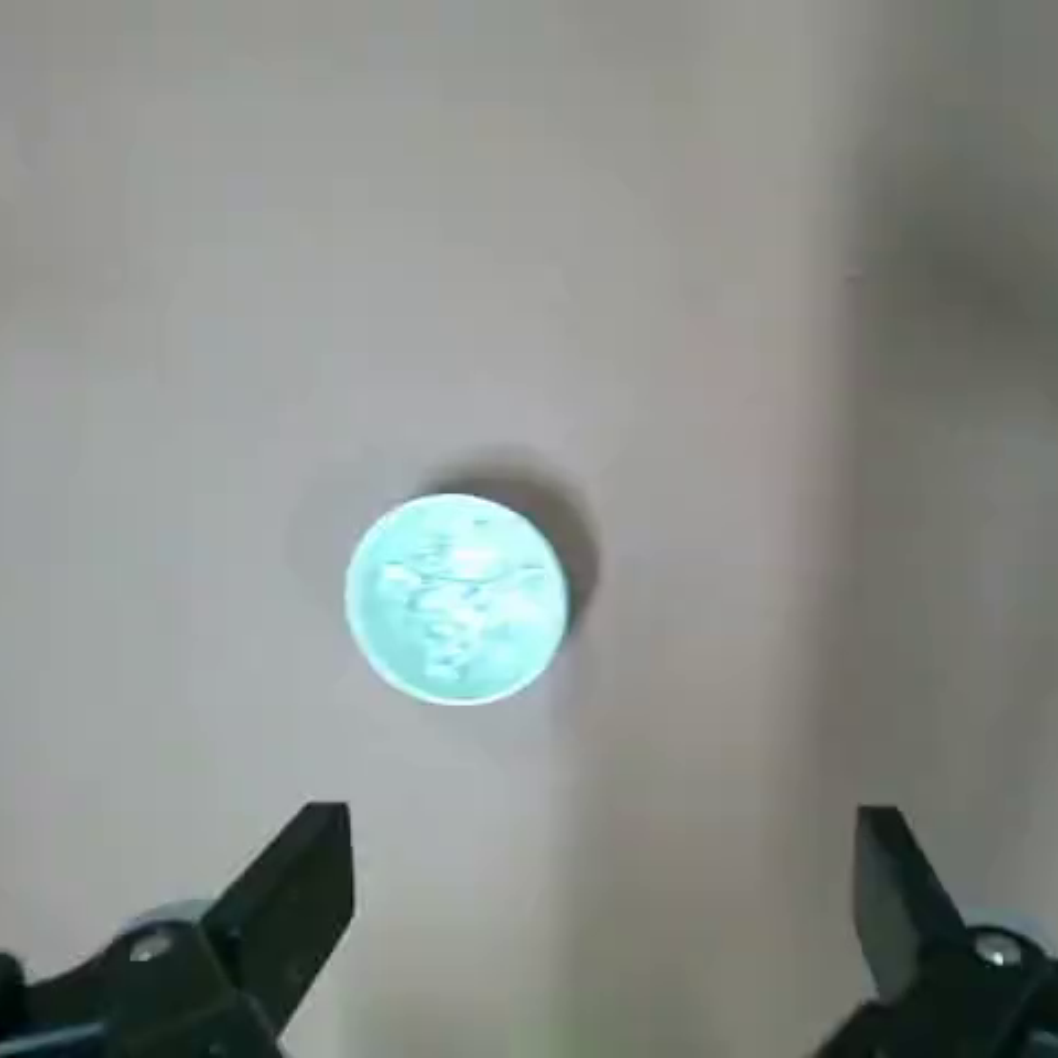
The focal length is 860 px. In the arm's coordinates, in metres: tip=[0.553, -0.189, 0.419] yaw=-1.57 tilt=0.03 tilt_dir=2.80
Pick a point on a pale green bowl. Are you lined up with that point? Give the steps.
Pale green bowl: at (457, 585)
Spot straight below the gripper: (658, 519)
Error right in the image ≈ -0.133 m
Error up in the image ≈ -0.042 m
Image right, in the arm's axes = (cos(yaw), sin(yaw)) = (cos(-1.57), sin(-1.57)) = (0.001, -1.000)
Image up, in the arm's axes = (-sin(yaw), cos(yaw)) = (1.000, 0.001)
Move = error right × image right + error up × image up = -0.133 × (0.001, -1.000) + (-0.042) × (1.000, 0.001) = (-0.042, 0.133) m
New position = tip + move = (0.553, -0.189) + (-0.042, 0.133) = (0.511, -0.056) m
Distance to move = √((-0.042)² + 0.133²) = 0.139 m
Lined up (within 0.02 m)? 0.139 ≥ 0.02, so no
